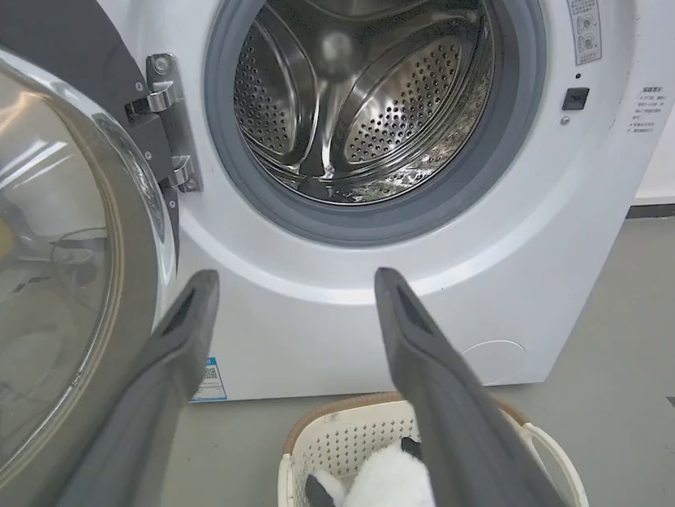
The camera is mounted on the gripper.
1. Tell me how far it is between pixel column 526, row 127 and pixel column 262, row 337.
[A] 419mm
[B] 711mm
[A] 419mm
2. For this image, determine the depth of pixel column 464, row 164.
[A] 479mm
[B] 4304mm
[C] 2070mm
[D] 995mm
[A] 479mm
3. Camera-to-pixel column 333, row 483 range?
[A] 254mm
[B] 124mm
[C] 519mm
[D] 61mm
[C] 519mm
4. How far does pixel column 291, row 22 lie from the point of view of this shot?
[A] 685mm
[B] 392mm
[A] 685mm
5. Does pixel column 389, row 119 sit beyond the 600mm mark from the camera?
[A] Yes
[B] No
[A] Yes
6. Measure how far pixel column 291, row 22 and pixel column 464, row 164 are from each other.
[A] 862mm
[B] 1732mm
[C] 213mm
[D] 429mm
[D] 429mm
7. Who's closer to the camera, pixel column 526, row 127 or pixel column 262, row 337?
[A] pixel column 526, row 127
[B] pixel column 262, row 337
[A] pixel column 526, row 127
